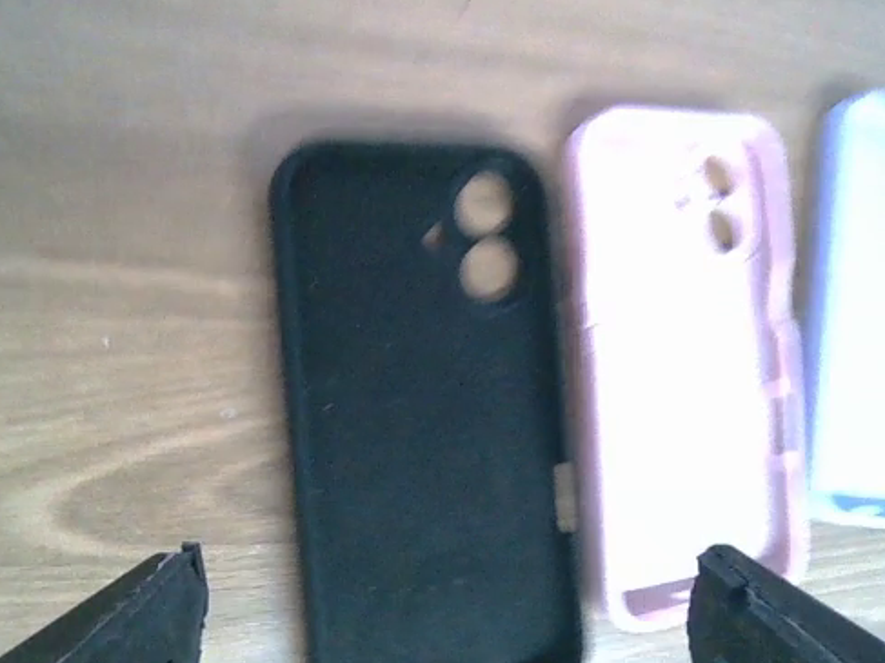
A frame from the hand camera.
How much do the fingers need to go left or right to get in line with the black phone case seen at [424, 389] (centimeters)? 0.5 cm left.
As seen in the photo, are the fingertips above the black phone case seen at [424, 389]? No.
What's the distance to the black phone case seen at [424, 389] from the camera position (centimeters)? ~18.5 cm.
